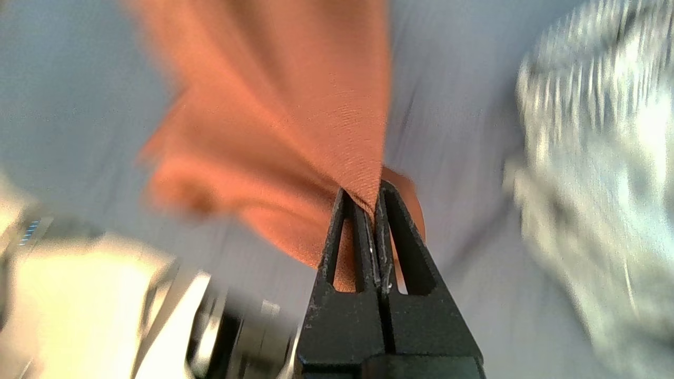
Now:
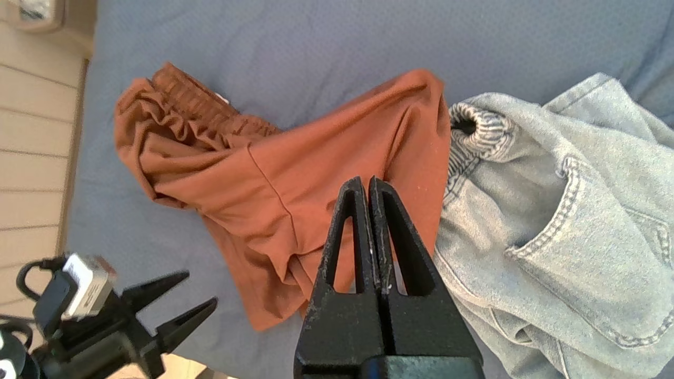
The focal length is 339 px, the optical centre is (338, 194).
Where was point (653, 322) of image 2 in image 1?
out of view
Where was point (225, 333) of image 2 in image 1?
[233, 234]
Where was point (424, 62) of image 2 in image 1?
out of view
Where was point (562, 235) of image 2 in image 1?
out of view
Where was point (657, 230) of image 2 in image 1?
out of view
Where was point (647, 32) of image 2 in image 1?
out of view
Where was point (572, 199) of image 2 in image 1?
out of view
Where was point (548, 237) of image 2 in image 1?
out of view
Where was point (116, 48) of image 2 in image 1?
out of view
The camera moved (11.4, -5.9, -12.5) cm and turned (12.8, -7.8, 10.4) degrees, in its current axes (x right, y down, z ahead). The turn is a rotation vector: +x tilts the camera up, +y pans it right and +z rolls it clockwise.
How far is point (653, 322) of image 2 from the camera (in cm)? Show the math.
Match in image 1: out of view, so can't triangulate
Depth ≈ 28.4 cm
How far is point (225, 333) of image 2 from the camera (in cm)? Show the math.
Match in image 1: (233, 234)
Lens distortion: small
With the camera's turn undone = (233, 234) rotated by (-12.8, 7.8, -10.4) degrees = (293, 326)
Shift in x = 293 − 225 = 68 px
Pixels from centre = 293 − 338 = -45 px
Depth = (focal length × move right − pixels from centre × move ahead) / shift = (339 × 11.4 − (-45) × (-12.5)) / 68 = (3864.6 − 562.5) / 68 = 3302.1 / 68 = 48.6 cm
